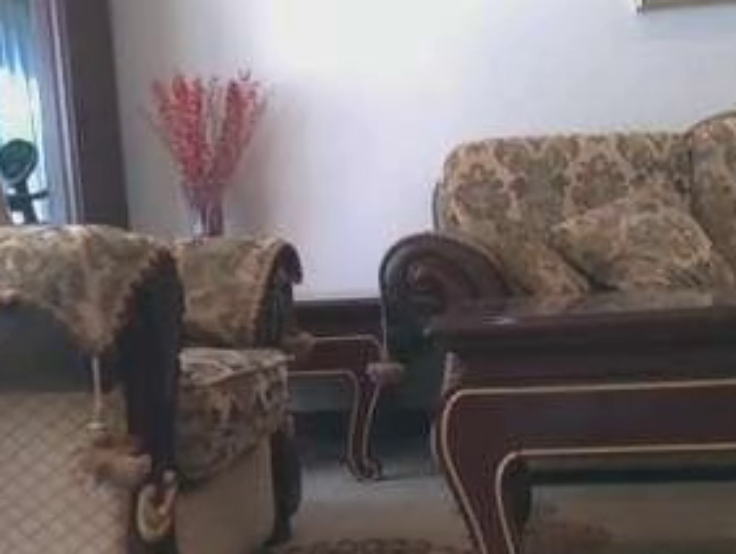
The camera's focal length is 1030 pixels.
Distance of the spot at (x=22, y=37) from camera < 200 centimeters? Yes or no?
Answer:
no
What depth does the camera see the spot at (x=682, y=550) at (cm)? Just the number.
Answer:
203.6
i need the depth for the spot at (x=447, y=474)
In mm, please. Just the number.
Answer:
1527
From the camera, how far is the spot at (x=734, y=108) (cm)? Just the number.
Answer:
351.4
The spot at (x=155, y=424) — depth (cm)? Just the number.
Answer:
147.3
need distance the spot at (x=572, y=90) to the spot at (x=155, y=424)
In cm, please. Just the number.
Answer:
247.7
